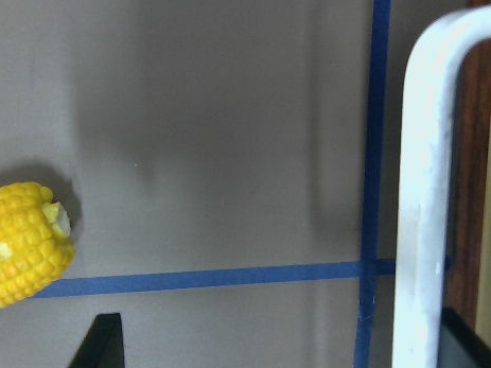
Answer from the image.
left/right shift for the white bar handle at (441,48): right 3.6 centimeters
